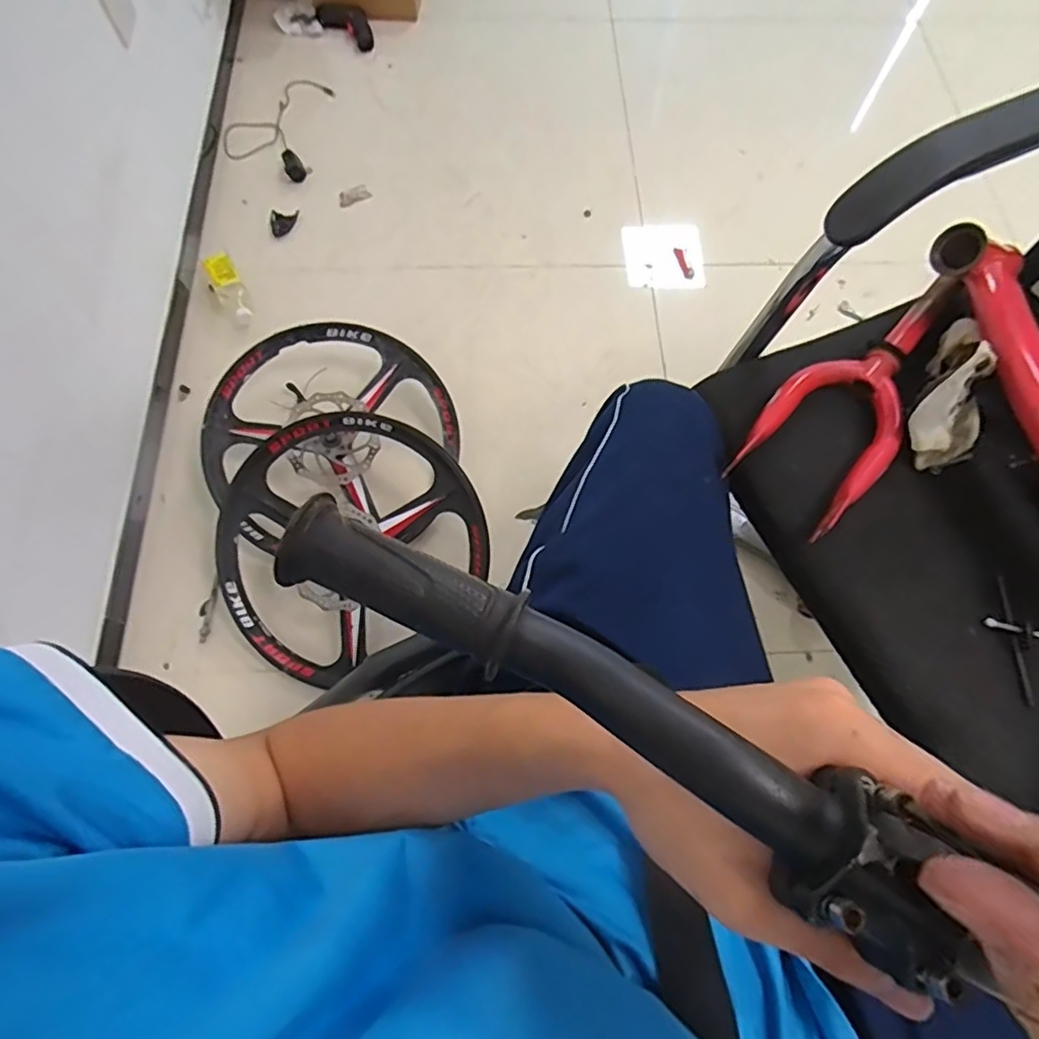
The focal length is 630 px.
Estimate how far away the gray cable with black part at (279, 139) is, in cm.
142.9
